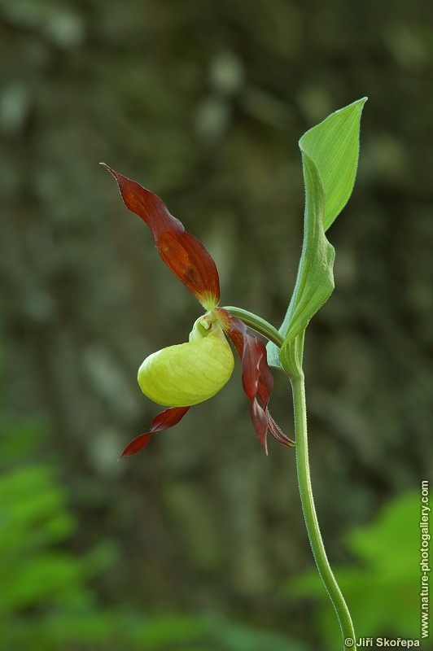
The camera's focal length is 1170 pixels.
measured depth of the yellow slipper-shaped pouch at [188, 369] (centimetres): 39
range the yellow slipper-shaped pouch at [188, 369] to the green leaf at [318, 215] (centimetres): 7
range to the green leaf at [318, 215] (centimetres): 35
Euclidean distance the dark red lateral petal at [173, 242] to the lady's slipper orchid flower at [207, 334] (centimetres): 4
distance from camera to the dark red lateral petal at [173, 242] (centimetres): 40
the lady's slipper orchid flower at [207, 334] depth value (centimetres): 42
